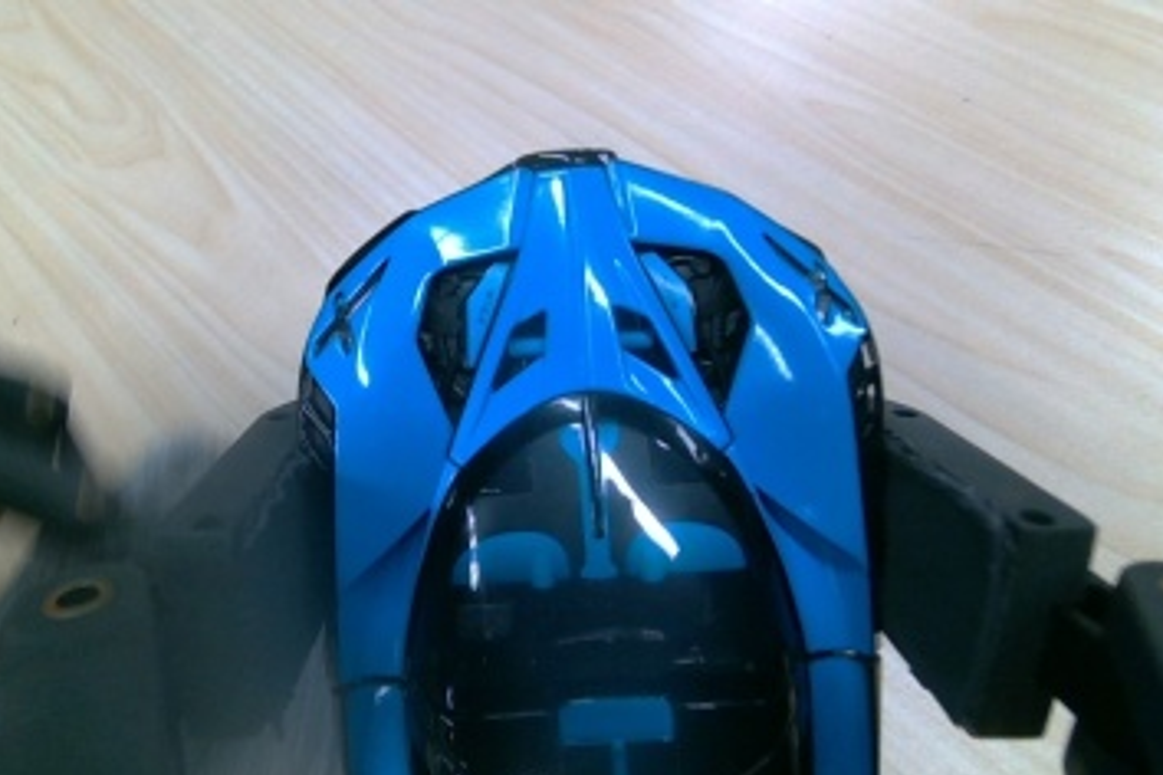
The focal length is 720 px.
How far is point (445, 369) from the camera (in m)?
0.073
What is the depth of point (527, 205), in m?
0.076
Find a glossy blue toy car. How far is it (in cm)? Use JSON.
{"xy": [592, 389], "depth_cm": 7.0}
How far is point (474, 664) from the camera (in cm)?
6.7
